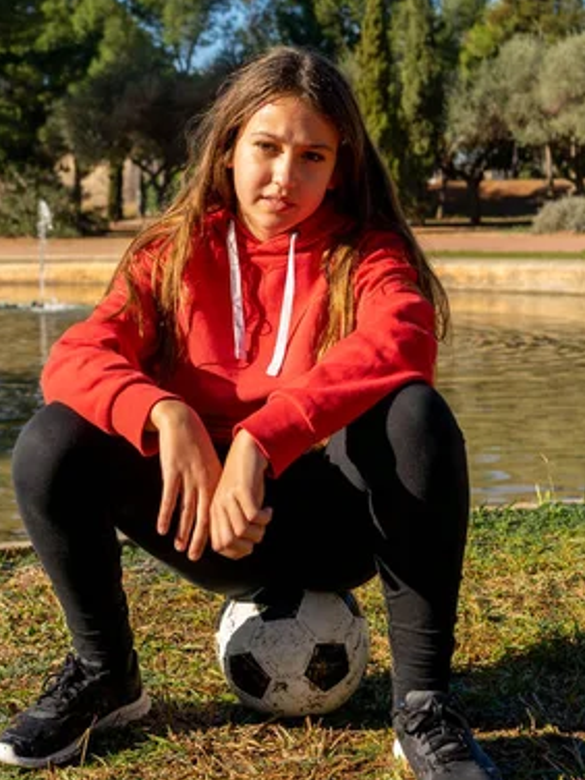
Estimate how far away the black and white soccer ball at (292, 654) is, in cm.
250.0
